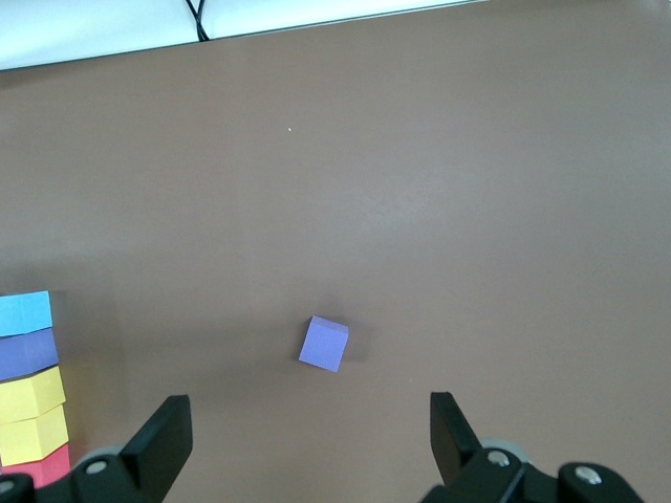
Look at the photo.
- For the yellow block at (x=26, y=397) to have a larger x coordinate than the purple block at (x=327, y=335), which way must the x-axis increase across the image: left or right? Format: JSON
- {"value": "left"}
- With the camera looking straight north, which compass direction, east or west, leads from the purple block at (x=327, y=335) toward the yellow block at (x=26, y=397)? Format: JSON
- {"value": "west"}
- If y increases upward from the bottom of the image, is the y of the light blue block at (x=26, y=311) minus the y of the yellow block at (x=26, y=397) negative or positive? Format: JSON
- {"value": "positive"}
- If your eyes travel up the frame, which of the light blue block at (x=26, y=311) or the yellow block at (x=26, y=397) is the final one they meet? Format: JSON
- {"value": "the light blue block"}
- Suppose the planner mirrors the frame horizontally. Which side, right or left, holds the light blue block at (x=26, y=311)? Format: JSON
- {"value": "right"}
